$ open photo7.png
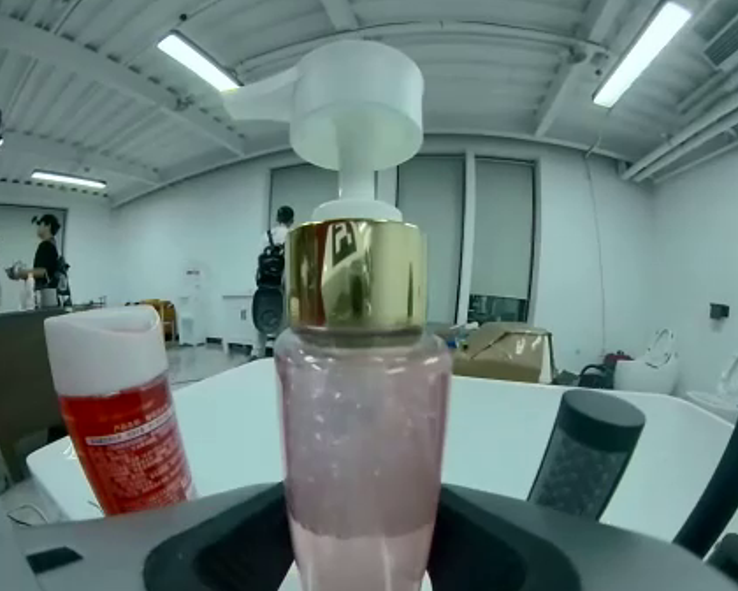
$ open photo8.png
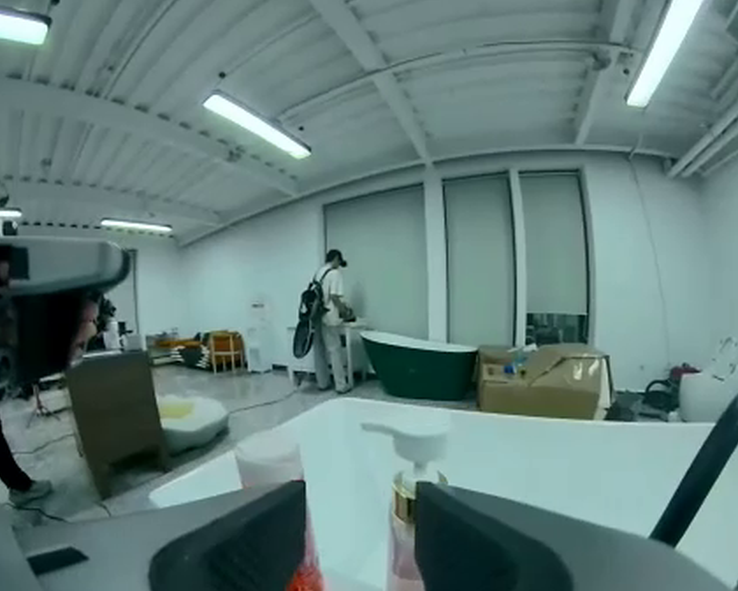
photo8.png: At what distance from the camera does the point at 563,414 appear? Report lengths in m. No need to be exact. 1.3 m
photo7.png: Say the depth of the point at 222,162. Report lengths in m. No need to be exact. 3.8 m
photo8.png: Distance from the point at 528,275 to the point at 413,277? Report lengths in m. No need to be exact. 1.4 m
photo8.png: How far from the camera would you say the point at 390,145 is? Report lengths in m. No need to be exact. 3.3 m
